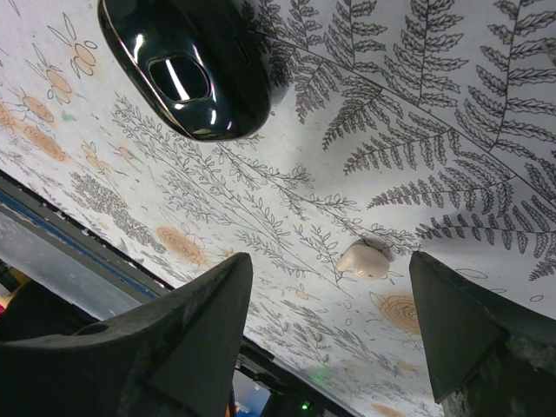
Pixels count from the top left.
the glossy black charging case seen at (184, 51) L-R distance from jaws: 4 centimeters to the left
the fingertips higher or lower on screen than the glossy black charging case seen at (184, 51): lower
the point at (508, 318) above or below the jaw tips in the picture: below
